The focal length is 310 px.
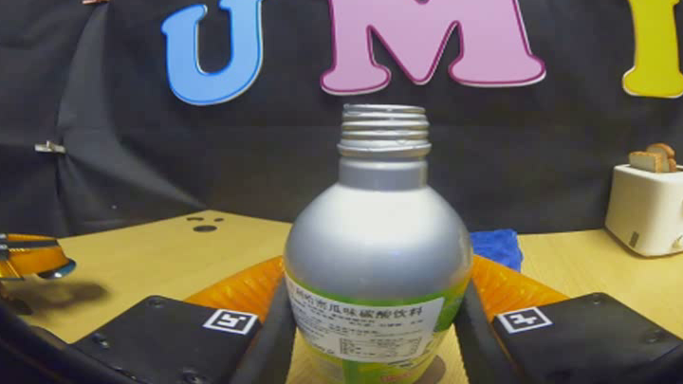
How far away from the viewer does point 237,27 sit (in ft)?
1.564

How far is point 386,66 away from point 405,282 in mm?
448

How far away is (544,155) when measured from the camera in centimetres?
41.6

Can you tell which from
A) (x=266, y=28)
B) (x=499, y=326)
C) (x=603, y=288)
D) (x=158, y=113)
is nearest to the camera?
(x=499, y=326)

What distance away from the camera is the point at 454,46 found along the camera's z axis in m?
0.391

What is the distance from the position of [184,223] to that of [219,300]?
719 mm

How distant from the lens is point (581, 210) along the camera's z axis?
433 mm

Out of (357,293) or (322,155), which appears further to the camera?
(322,155)

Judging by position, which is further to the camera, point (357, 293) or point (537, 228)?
point (537, 228)

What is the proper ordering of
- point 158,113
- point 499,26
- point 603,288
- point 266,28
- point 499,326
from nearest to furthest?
point 499,326 < point 603,288 < point 499,26 < point 266,28 < point 158,113

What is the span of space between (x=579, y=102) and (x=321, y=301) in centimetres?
50.8

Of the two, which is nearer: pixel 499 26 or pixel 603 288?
pixel 603 288

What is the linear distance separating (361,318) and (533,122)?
0.466 meters

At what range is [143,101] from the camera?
60.1cm

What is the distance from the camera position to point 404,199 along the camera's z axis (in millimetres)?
89

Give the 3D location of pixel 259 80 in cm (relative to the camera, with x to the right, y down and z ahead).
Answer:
(-16.3, -23.5, 52.5)

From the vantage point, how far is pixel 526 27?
1.100 feet

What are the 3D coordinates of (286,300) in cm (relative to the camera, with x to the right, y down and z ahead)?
(-2.1, 4.7, 10.6)

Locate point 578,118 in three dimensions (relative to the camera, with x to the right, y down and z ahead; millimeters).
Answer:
(386, -119, 368)

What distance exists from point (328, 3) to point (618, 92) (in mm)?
540

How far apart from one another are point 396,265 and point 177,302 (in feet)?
0.230

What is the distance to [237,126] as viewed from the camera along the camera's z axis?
1.881 feet

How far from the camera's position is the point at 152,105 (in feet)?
1.982
